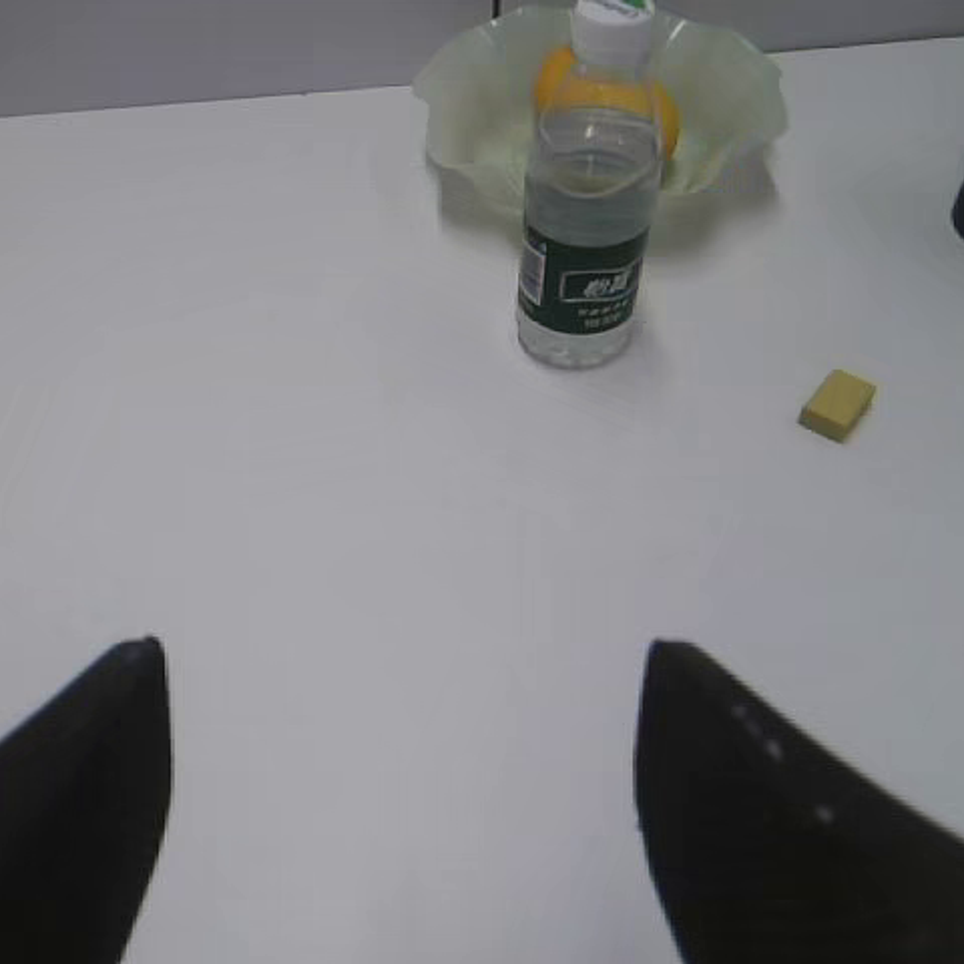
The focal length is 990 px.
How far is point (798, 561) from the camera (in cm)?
41.1
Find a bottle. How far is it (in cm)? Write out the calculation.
Pixel: (589, 203)
Edge pixels: (524, 176), (658, 190)
Apparent size = √((658 - 524)² + (190 - 176)²) = 135 px
Actual size ≈ 5.8 cm
Distance from the camera = focal length × actual size / apparent size = 990 × 5.8 / 135 = 42.5 cm
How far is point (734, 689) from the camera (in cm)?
10.3
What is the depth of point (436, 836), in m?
0.34
